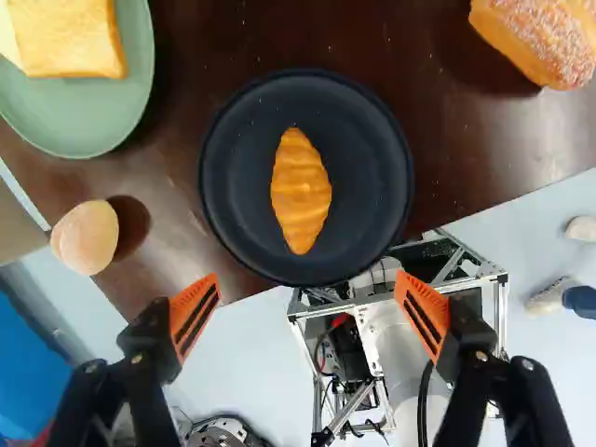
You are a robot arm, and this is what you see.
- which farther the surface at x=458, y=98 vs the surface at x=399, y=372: the surface at x=399, y=372
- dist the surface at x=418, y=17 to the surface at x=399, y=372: 22 inches
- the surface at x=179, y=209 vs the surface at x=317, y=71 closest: the surface at x=317, y=71
